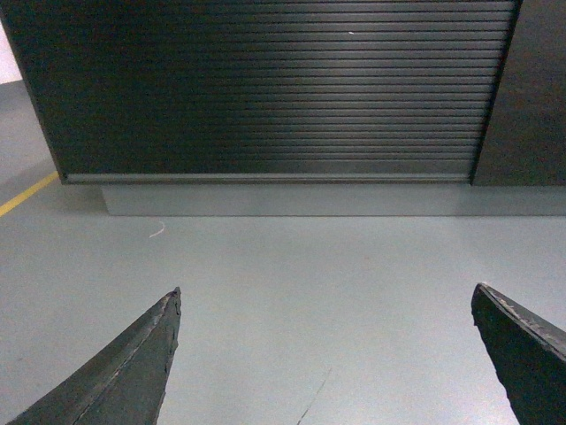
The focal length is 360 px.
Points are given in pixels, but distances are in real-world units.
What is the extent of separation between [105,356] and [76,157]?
1250 mm

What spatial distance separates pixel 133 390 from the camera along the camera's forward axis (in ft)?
0.248

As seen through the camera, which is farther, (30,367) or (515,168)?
(515,168)

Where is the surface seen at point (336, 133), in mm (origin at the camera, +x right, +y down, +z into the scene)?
(139, -253, 1046)

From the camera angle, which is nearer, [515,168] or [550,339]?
[550,339]

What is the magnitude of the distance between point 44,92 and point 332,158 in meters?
0.864

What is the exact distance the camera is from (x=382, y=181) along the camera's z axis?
1.113 m

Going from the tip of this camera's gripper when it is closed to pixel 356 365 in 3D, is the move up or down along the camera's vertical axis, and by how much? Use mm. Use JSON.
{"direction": "down", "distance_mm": 281}

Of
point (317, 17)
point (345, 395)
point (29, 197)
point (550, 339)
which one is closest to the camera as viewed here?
point (550, 339)

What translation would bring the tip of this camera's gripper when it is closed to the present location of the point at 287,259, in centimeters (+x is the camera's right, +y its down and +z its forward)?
(-1.3, 9.6, 94.7)

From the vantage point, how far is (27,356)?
0.766 metres

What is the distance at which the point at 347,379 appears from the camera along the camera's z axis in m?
0.710

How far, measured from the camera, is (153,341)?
82 millimetres

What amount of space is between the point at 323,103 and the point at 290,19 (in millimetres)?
227

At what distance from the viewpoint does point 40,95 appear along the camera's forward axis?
103.4 centimetres

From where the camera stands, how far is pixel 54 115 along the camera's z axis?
1.061m

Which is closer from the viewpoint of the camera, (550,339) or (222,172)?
(550,339)

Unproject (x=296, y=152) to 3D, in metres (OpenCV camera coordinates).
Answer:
(0.023, -0.202, 1.081)

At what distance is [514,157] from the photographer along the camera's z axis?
104.3 cm

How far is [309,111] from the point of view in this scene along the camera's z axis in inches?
40.06

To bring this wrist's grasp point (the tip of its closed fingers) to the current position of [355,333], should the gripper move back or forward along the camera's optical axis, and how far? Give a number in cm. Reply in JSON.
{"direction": "forward", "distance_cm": 70.7}

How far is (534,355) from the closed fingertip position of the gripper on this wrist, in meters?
0.051

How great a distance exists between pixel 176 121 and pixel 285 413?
2.710 feet

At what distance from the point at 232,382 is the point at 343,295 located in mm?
353

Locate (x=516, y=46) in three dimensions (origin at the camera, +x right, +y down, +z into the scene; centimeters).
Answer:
(58.1, -44.1, 90.4)

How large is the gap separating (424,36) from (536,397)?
1.024m

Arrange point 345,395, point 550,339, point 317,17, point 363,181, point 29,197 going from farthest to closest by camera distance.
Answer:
point 29,197 → point 363,181 → point 317,17 → point 345,395 → point 550,339
